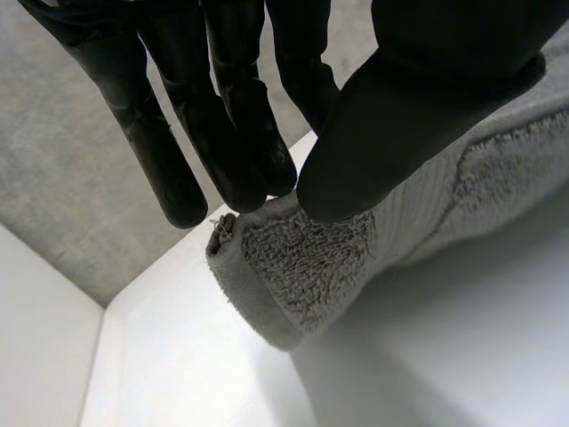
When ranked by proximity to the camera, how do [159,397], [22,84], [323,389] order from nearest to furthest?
1. [323,389]
2. [159,397]
3. [22,84]

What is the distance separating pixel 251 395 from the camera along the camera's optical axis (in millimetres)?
293

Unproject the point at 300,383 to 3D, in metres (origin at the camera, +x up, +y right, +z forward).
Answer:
(-0.131, 0.011, 0.272)

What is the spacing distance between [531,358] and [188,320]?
1.249 ft

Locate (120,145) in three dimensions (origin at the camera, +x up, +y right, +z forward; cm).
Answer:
(14.2, -33.0, 69.5)

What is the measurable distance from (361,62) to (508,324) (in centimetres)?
77.8

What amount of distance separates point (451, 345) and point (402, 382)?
40 mm

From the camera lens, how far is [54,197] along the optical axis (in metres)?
0.67

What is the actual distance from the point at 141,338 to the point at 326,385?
35.1cm

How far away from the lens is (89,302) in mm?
703

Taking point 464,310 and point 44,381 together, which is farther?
point 44,381

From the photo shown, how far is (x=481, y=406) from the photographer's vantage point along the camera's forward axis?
0.19 m

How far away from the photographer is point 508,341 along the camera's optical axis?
0.684 feet

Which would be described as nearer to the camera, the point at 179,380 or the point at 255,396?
the point at 255,396

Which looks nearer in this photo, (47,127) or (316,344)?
(316,344)

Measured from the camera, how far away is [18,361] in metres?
0.45

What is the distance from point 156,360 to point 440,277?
34.9 centimetres

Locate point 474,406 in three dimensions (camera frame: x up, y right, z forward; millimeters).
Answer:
(-106, 106, 193)

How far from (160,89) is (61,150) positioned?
0.22m

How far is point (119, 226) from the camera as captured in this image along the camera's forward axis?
2.385ft

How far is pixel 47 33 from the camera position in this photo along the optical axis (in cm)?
61.7

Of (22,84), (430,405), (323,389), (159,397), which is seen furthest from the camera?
(22,84)

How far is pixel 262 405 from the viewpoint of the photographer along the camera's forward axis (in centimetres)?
27.8
